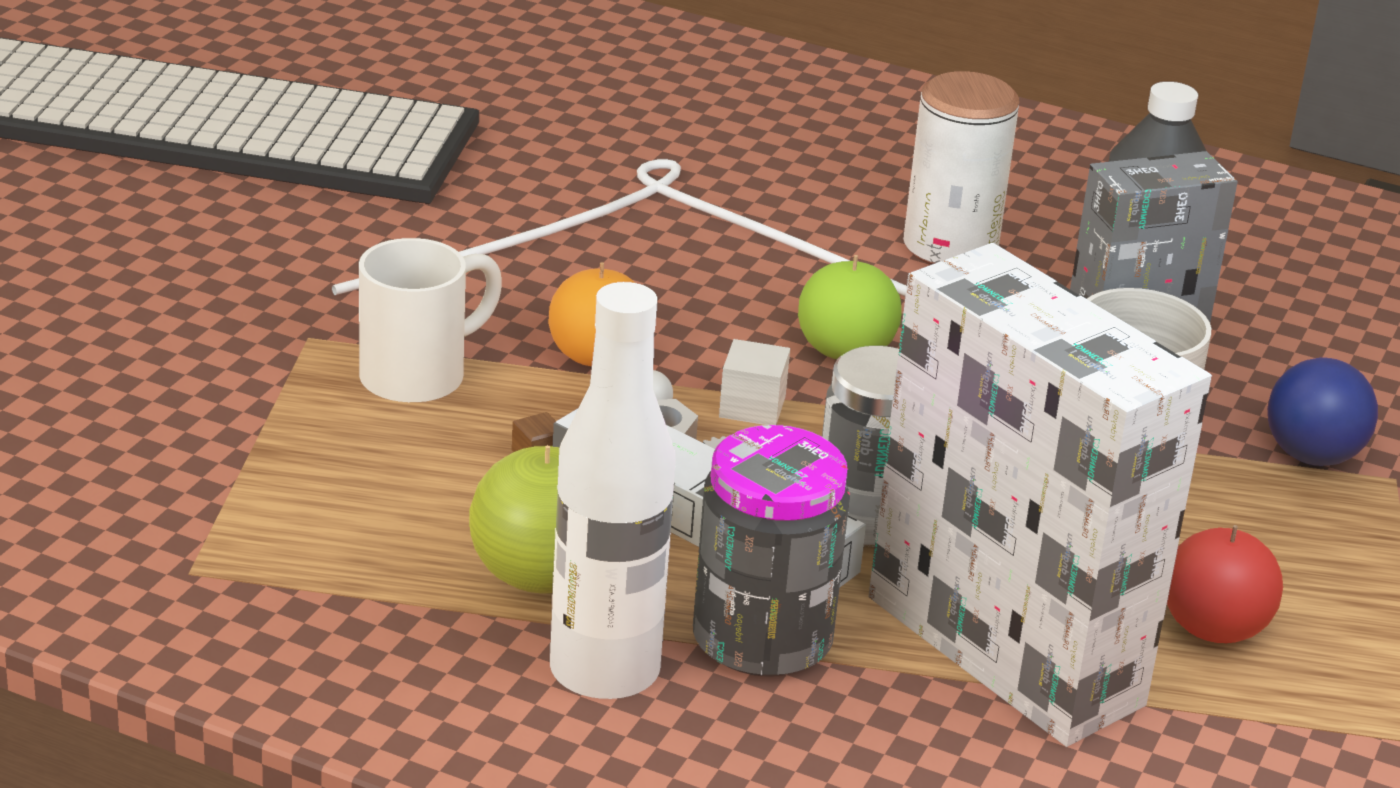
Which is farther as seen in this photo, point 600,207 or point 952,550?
point 600,207

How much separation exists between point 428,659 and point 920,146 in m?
0.563

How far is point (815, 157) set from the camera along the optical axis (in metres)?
1.989

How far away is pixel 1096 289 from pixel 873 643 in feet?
1.031

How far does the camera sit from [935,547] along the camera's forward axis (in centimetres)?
147.4

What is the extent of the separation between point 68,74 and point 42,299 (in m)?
0.293

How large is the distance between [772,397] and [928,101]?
266 mm

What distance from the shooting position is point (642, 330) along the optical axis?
134.3 centimetres

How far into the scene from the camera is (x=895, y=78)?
2.110 meters

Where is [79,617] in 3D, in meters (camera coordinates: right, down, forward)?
(-0.338, 0.122, 1.476)

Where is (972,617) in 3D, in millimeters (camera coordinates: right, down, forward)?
(147, 121, 1467)

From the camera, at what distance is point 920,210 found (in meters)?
1.849

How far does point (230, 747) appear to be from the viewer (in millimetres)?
1408

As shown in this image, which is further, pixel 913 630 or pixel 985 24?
pixel 985 24

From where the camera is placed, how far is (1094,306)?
140.5 cm

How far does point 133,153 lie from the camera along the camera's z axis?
6.281 feet

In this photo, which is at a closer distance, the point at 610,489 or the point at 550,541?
the point at 610,489
